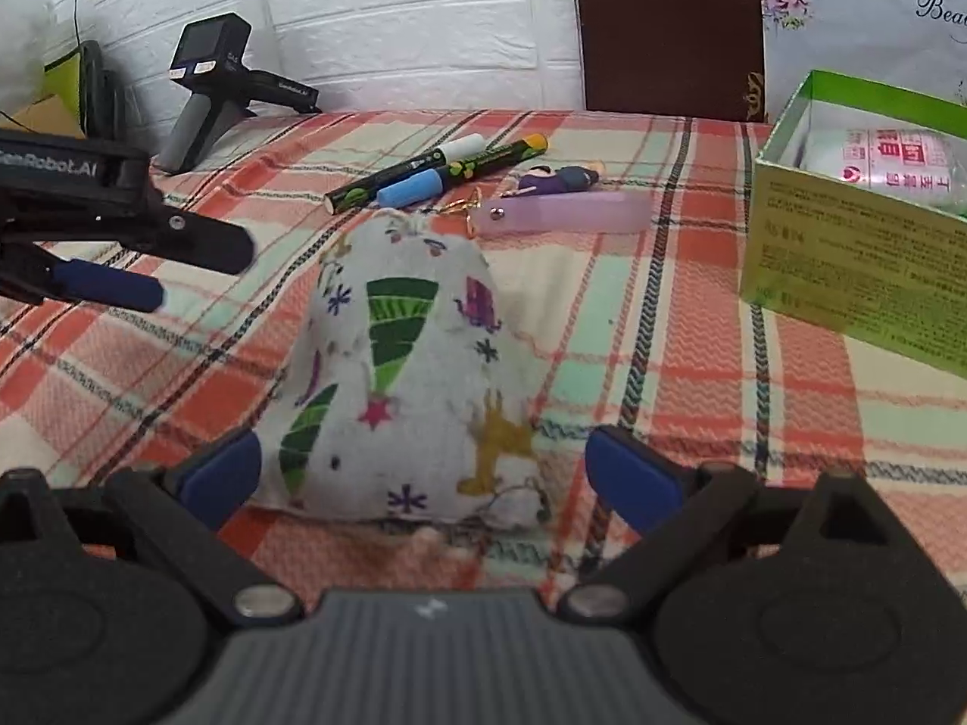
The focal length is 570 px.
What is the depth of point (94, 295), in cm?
21.6
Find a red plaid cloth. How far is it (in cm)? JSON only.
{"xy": [636, 329], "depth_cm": 22.2}
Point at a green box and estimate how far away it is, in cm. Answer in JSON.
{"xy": [884, 278], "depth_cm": 16.9}
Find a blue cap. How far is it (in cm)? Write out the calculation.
Pixel: (422, 185)
Opposite edges: (376, 201), (441, 179)
Apparent span = sqrt((441 - 376)**2 + (201 - 179)**2) = 69 px
Actual span ~ 4.4 cm
Depth = focal length * actual span / apparent span = 570 * 4.4 / 69 = 36.3 cm
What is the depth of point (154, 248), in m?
0.16
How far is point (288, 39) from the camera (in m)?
0.61
